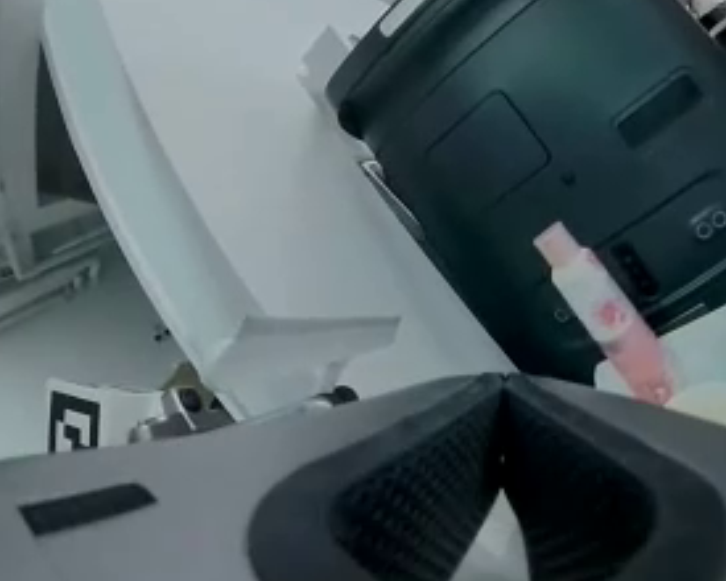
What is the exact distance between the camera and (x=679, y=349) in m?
0.323

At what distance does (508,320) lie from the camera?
587 millimetres

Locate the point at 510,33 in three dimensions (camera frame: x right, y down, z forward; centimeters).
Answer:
(16.9, -31.9, 40.5)

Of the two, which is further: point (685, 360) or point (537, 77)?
point (537, 77)

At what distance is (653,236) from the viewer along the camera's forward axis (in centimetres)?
40.7

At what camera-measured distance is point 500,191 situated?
50.3cm

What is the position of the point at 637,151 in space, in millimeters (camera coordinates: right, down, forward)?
(321, -156, 377)

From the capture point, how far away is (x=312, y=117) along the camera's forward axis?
547 millimetres

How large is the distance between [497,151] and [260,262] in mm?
320

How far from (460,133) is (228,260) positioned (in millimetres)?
329

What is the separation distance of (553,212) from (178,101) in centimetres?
47.5

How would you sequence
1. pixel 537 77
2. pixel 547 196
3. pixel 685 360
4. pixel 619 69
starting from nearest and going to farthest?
pixel 685 360 → pixel 619 69 → pixel 537 77 → pixel 547 196

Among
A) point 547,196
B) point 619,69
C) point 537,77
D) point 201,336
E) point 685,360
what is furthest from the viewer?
point 201,336

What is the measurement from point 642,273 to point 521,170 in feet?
0.705

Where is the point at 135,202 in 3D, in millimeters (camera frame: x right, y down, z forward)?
(-291, -97, 504)

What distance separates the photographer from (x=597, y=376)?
411mm

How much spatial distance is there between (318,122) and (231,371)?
47.5cm

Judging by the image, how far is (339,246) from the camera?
1.580ft

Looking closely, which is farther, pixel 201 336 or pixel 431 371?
pixel 201 336

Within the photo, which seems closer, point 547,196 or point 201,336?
point 547,196

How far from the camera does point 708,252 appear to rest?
0.373 metres

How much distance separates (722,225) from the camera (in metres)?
0.352

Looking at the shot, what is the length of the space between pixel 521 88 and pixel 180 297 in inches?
19.93
